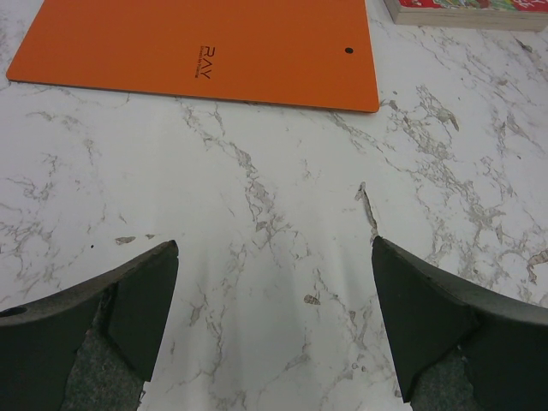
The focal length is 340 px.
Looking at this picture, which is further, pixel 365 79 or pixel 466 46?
pixel 466 46

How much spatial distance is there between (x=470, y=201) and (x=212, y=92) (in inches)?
9.10

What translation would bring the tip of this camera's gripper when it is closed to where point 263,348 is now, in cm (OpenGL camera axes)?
(-0.8, -6.5, -4.8)

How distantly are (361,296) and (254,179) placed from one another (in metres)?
0.113

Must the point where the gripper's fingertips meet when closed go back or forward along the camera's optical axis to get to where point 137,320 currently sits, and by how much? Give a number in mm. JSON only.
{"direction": "back", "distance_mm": 44}

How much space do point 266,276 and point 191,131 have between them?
0.134m

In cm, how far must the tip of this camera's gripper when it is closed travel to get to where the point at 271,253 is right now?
7.9

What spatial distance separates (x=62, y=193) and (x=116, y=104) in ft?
0.293

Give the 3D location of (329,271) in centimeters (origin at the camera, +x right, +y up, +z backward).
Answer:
(3.4, -4.4, -22.5)

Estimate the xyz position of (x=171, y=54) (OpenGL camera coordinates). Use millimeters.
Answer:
(-97, 138, -303)

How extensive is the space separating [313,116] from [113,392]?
0.832 ft

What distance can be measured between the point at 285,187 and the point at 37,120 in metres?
0.201

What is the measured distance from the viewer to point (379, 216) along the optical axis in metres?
0.251

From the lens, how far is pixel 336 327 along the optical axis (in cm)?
20.7

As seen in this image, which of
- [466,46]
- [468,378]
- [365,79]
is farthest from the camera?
[466,46]

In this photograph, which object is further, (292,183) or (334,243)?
(292,183)

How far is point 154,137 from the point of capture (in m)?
0.264

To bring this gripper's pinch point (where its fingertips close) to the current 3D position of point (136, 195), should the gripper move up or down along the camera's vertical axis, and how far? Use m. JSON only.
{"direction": "up", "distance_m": 0.026}

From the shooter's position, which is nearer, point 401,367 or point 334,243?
point 401,367

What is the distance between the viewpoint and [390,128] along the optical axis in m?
0.298

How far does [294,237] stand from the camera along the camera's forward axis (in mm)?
235

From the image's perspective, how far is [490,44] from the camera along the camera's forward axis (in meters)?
0.384

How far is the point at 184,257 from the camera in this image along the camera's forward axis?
0.717ft

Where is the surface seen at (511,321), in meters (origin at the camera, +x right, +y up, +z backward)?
(0.045, -0.022, -0.064)

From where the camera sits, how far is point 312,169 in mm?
266

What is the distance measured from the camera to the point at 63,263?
0.208 meters

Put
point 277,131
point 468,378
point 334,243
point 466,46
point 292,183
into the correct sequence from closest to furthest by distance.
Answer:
1. point 468,378
2. point 334,243
3. point 292,183
4. point 277,131
5. point 466,46
